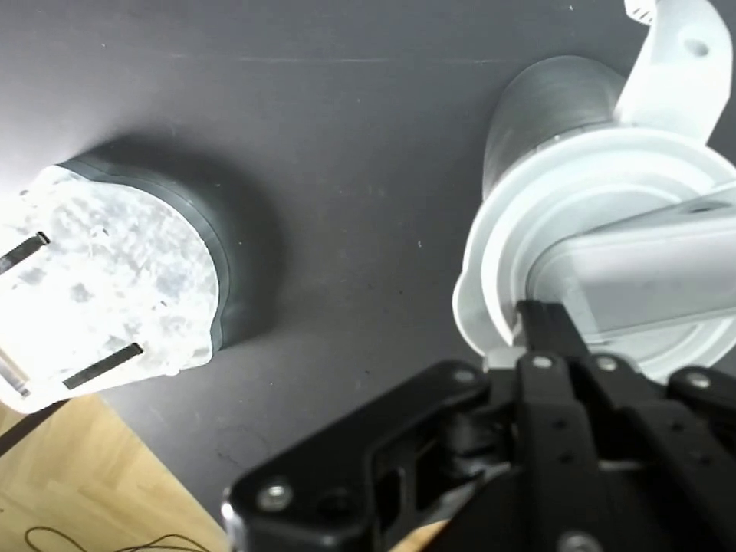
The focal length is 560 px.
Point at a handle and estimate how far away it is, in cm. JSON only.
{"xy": [680, 77], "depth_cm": 16.1}
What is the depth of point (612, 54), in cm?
35.4
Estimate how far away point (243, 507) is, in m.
0.082
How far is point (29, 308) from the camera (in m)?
0.468
